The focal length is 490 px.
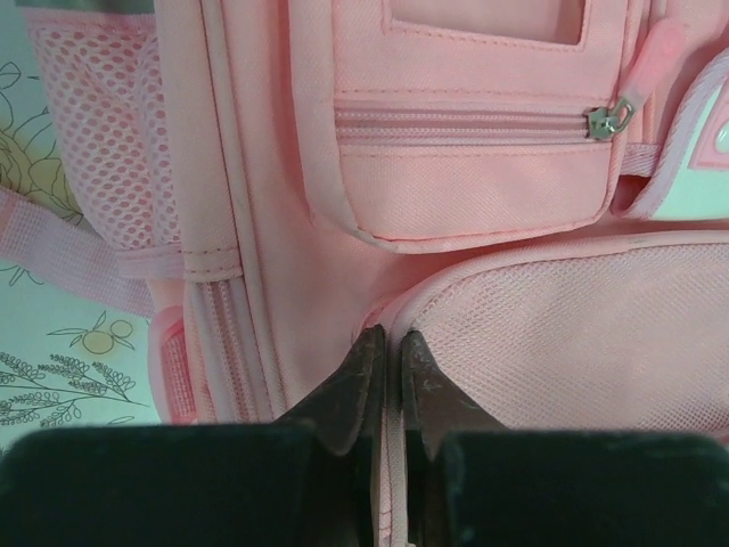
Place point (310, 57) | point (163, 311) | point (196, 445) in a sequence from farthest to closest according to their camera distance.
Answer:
point (163, 311)
point (310, 57)
point (196, 445)

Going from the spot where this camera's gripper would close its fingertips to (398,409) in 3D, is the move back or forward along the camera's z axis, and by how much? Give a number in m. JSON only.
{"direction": "back", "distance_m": 0.030}

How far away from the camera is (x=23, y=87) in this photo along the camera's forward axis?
0.616 ft

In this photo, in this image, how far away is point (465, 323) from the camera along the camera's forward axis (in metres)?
0.148

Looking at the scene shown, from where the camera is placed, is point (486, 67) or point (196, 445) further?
point (486, 67)

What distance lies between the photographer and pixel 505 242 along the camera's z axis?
0.156 metres

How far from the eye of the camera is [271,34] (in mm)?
122

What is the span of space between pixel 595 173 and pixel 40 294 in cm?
21.7

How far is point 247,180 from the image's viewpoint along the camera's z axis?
5.14 inches

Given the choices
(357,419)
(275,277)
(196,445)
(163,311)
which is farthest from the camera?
(163,311)

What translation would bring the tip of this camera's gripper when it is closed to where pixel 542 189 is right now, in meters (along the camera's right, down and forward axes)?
(0.047, -0.047, 0.001)

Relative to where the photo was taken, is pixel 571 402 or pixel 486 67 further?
pixel 571 402

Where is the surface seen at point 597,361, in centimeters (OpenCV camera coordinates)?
(8.7, 3.3, 17.5)

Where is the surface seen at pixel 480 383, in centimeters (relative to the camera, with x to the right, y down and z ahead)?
(3.8, 3.6, 15.7)

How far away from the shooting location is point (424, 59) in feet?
0.412

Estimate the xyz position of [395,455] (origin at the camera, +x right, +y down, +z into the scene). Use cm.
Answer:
(0.8, 4.6, 12.4)

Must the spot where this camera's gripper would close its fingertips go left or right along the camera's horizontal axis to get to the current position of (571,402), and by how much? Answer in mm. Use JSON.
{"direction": "right", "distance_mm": 67}

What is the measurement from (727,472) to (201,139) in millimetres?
124

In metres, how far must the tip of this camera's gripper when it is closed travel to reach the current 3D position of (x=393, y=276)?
0.020

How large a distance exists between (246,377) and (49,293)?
115mm

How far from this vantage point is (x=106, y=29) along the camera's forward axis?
0.137 meters

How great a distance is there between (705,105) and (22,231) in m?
0.254

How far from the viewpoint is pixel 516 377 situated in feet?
0.534

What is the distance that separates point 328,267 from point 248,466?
4.42 inches

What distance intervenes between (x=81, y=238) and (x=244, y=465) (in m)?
0.202

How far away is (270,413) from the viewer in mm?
148
